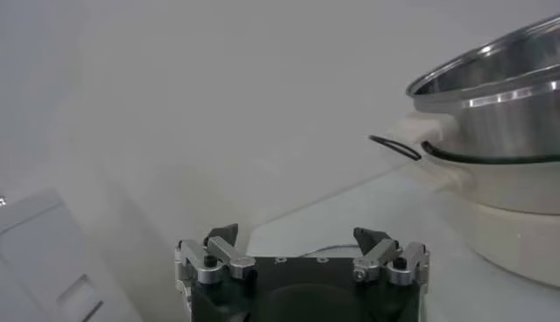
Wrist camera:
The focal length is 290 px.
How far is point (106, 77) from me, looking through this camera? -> Depth: 61.9 cm.
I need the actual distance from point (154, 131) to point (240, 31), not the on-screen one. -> Just about 29.1 cm.
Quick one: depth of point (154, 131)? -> It's about 65.0 cm away.
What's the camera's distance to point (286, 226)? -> Approximately 65.7 cm.
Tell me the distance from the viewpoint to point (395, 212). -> It's roughly 54.6 cm from the lens.
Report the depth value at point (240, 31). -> I'd estimate 60.9 cm.
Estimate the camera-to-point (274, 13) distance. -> 60.3 cm, roughly.
